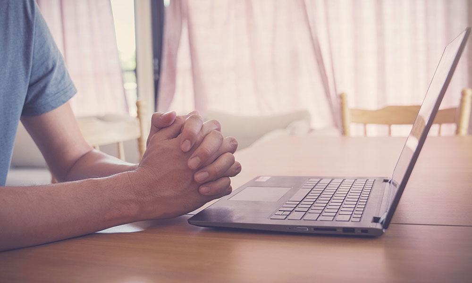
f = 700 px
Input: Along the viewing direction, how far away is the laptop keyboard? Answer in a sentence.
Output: The laptop keyboard appears at a camera distance of 0.923m.
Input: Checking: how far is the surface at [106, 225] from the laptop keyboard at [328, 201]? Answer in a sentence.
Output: The surface at [106, 225] and the laptop keyboard at [328, 201] are 0.290m apart.
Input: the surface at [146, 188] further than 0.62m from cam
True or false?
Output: True.
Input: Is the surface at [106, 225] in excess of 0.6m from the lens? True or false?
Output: True.
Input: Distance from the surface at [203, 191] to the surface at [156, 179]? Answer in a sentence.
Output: The Euclidean distance from the surface at [156, 179] to the surface at [203, 191] measures 0.062m.
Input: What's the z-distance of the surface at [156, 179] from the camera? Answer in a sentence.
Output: From where the picture was taken, the surface at [156, 179] is about 0.891m away.
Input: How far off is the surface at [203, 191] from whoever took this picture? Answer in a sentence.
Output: The camera is separated from the surface at [203, 191] by 0.906m.
